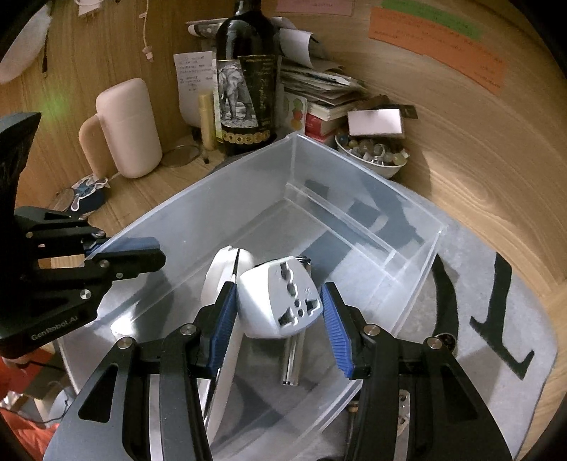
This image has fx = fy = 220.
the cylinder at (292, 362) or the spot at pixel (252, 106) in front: cylinder at (292, 362)
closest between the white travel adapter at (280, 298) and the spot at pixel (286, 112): white travel adapter at (280, 298)
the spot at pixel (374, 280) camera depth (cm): 18.7
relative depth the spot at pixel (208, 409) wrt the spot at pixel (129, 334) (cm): -4.9
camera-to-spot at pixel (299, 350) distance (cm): 13.8
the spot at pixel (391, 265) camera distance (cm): 18.9
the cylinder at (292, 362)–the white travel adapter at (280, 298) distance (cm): 6.9
